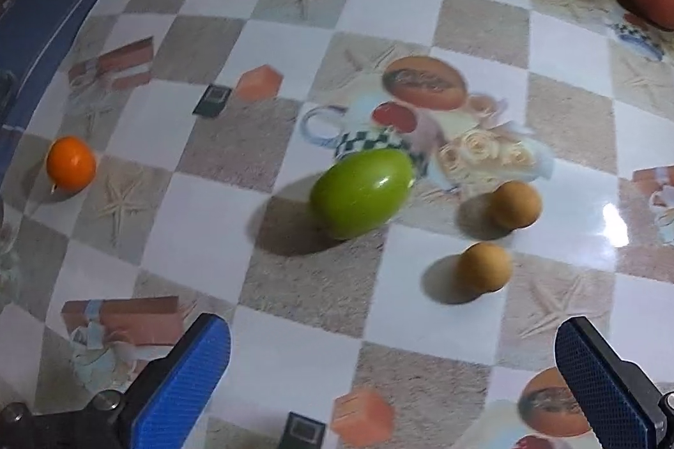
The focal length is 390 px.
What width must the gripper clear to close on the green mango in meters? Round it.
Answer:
0.04 metres
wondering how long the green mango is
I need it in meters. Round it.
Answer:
0.06 metres
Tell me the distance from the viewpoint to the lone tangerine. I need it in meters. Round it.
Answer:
0.18 metres
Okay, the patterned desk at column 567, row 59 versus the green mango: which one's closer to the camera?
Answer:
The green mango
